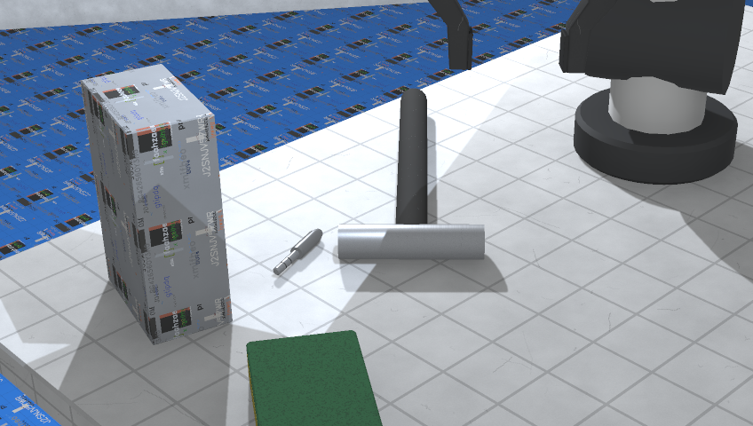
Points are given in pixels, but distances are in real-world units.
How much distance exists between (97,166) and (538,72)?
0.541m

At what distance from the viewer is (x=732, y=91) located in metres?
1.226

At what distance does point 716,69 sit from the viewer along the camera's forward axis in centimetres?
101.0

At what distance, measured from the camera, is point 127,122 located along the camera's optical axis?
0.806m

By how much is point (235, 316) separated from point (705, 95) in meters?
0.453

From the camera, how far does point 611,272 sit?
94.3cm

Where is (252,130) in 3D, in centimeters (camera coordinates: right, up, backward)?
(-31.4, 21.0, -320.9)

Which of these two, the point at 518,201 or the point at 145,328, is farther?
the point at 518,201

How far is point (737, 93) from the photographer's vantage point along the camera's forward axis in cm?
122.2

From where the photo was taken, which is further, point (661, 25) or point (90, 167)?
point (90, 167)

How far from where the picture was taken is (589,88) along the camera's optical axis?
123.9cm

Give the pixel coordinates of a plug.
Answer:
(299, 249)

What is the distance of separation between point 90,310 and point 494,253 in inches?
11.98

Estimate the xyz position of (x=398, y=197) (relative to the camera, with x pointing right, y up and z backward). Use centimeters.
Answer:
(1.7, 1.2, -101.1)

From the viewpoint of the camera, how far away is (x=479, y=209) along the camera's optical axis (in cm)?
103.1

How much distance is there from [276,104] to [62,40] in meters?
0.832

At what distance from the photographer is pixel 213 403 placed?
813mm
